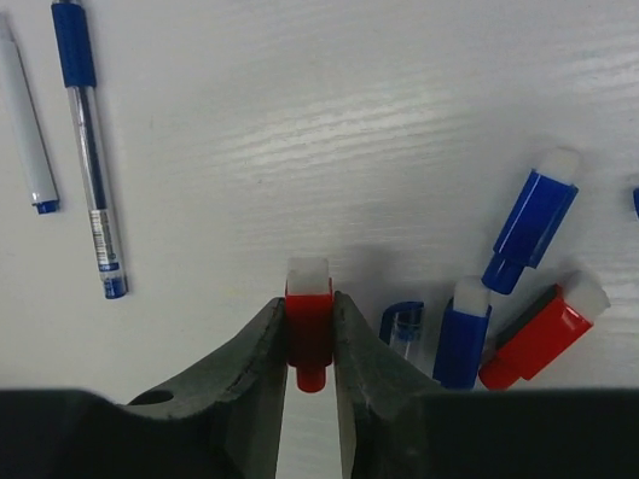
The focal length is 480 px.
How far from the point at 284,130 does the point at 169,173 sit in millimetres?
51

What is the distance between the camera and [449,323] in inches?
5.26

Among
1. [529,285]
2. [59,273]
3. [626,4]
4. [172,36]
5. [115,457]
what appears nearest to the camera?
[115,457]

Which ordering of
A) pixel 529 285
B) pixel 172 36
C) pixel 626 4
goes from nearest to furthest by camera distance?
pixel 626 4 < pixel 529 285 < pixel 172 36

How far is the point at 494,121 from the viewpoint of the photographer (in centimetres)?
12.9

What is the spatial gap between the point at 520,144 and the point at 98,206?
0.155m

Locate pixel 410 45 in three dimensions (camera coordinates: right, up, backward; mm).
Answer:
(26, 55, -134)

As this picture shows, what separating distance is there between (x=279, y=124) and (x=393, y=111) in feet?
0.125

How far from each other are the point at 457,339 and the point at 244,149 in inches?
3.62

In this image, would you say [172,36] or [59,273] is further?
[59,273]

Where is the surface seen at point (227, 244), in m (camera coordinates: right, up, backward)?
(-0.033, -0.002, -0.174)

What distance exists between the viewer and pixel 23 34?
195 mm

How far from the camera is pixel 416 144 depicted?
0.456 feet

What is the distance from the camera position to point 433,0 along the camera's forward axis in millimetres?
129

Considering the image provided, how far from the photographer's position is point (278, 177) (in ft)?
0.524

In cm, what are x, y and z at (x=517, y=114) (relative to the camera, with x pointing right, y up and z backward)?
(5.3, 3.4, -12.6)

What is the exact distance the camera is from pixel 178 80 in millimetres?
169

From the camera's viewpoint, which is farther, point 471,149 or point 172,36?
point 172,36

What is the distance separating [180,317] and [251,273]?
4.1 cm

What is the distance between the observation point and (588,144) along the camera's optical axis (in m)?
0.121

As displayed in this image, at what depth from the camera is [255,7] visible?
15.1 cm

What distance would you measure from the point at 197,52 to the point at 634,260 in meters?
0.147
